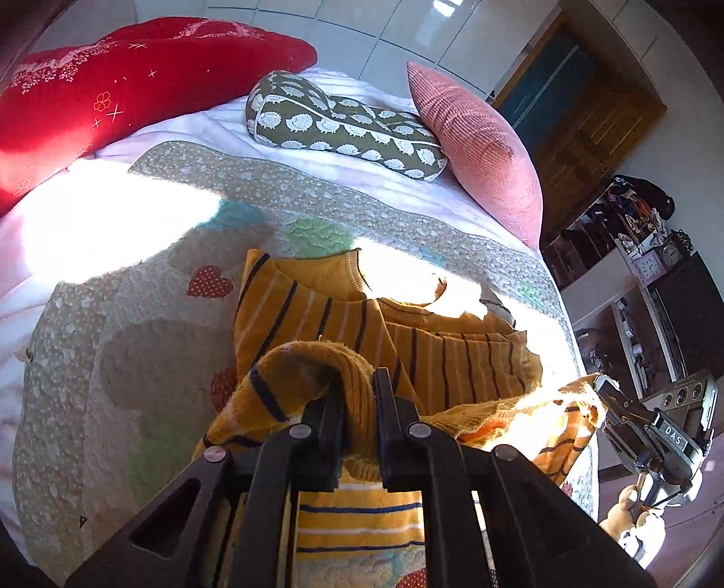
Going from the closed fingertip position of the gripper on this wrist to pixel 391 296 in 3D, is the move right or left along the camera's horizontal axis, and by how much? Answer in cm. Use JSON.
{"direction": "right", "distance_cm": 3.8}

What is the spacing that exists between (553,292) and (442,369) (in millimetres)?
452

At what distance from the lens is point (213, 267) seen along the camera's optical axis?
26.4 centimetres

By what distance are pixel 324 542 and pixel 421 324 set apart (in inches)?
9.85

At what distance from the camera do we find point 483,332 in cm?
35.1

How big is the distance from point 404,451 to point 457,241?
460 millimetres

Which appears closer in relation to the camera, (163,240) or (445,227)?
(163,240)

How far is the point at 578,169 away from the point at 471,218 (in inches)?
89.41

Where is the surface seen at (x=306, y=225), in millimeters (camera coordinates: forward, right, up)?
(343, -68, 100)

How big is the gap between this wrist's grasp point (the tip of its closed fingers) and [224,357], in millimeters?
156

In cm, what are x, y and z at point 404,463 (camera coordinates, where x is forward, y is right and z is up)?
(7.2, 1.3, -4.7)

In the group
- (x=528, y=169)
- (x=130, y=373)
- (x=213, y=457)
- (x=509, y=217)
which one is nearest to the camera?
(x=213, y=457)

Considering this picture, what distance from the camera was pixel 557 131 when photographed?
1.896m

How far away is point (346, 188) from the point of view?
16.40 inches

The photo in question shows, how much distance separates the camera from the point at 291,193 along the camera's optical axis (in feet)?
1.168

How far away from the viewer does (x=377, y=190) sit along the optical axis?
0.460 metres

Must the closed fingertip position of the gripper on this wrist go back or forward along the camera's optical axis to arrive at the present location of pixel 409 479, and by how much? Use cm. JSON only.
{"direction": "back", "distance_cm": 6.3}

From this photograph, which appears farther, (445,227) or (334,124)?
(445,227)

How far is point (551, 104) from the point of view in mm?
1782

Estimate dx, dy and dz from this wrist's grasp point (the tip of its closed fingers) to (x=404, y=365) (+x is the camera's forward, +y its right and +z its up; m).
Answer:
(0.151, 0.046, -0.029)

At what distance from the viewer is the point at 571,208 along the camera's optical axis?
175.3 cm

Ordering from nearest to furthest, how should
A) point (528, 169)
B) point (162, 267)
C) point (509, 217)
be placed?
point (162, 267)
point (528, 169)
point (509, 217)

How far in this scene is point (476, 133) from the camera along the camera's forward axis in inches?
15.02

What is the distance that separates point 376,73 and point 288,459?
2086mm

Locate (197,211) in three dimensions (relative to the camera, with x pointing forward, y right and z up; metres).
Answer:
(0.286, -0.198, 0.113)

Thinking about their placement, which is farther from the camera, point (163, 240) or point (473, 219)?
point (473, 219)

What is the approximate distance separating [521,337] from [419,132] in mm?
437
